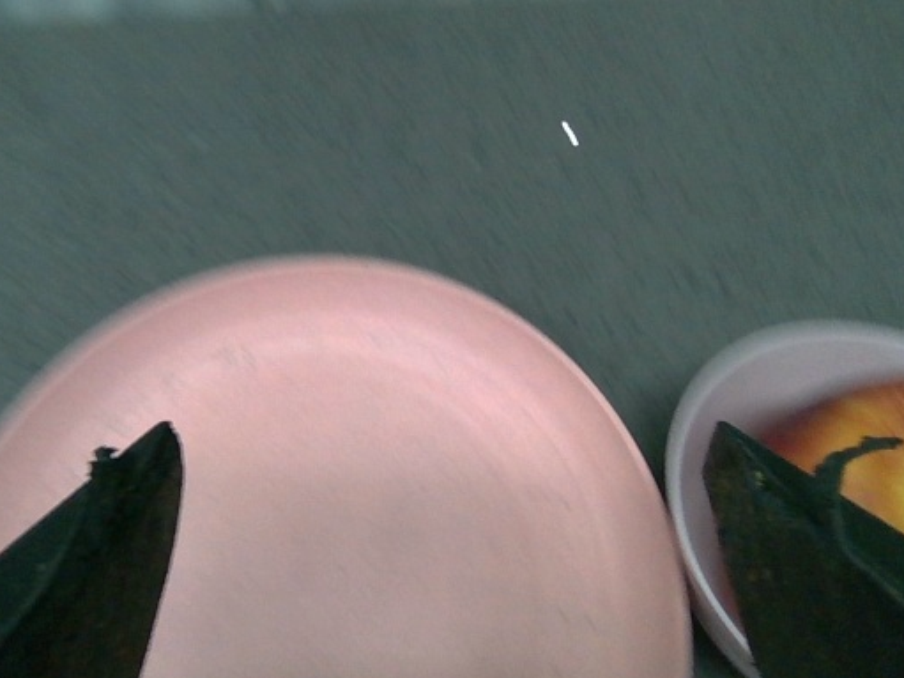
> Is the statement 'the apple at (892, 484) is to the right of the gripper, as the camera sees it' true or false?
True.
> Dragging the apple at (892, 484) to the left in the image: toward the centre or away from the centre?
Toward the centre.
